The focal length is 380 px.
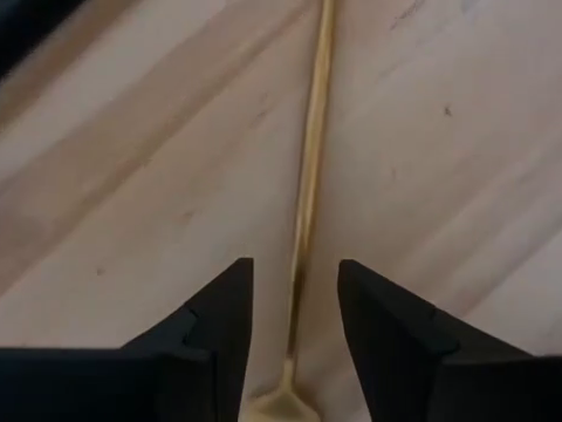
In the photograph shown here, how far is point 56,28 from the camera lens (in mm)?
140

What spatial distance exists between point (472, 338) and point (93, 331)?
11.6 cm

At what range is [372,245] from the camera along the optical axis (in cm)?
12.3

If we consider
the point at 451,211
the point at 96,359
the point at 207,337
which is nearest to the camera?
the point at 96,359

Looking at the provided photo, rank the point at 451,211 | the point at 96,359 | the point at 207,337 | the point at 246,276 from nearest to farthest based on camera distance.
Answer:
the point at 96,359
the point at 207,337
the point at 246,276
the point at 451,211

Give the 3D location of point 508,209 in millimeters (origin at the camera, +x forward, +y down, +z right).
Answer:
(121, -1, 71)

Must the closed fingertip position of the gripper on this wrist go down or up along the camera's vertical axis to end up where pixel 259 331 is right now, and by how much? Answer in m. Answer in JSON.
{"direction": "down", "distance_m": 0.019}

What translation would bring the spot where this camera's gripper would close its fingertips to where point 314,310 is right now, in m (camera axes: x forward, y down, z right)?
(0.012, 0.012, 0.004)

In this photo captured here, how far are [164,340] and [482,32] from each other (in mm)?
136

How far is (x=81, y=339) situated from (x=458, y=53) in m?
0.160

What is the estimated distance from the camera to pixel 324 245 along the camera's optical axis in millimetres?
123

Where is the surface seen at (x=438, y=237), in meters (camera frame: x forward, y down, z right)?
(0.121, 0.008, 0.050)

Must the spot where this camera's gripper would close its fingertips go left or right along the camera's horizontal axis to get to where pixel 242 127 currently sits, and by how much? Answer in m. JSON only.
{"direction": "left", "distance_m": 0.019}

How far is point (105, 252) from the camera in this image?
12.9 cm

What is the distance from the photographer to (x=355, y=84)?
0.423 feet

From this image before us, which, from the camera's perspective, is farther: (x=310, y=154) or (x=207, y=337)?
(x=310, y=154)

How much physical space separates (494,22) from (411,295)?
0.102 meters

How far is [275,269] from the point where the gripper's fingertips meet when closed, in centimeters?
1.6

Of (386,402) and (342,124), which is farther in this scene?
(342,124)

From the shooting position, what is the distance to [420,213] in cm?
12.3

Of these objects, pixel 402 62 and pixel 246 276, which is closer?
pixel 246 276

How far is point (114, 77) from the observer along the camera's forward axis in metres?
0.136

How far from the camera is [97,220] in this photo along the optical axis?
0.428 ft

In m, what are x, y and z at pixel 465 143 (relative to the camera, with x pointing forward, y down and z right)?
(0.124, -0.022, 0.059)

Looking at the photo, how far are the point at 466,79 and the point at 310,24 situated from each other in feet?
0.182

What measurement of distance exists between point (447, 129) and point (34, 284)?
15.1 cm

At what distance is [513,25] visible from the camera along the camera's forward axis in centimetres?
12.7
